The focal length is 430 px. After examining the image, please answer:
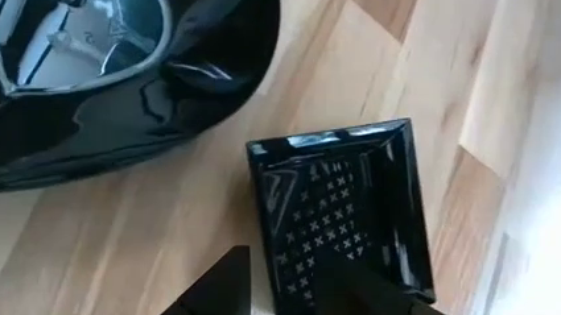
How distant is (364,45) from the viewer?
158 mm

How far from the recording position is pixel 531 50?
0.219 meters

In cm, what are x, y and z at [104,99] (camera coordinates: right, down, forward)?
(-4.2, -1.4, 10.0)

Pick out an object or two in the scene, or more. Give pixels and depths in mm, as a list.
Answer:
- small square plate [346,236]: 135 mm

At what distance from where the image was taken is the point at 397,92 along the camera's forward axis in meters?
0.165

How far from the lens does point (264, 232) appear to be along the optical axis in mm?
120

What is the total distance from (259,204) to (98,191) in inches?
1.70

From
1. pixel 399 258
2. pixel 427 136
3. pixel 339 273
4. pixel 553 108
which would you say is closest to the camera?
pixel 339 273

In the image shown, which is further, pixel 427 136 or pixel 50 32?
pixel 427 136

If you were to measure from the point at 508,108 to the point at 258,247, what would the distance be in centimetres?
14.4

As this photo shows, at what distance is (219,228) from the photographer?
120 millimetres

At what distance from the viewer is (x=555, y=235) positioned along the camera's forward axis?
0.220 metres

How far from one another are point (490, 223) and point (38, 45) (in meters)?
0.183

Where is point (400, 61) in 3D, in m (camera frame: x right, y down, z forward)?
(0.045, -0.036, 0.167)

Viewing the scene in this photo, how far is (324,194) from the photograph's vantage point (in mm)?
131

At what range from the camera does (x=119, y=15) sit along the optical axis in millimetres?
107

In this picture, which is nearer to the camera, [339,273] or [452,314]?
[339,273]

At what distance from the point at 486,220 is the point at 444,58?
0.234 ft
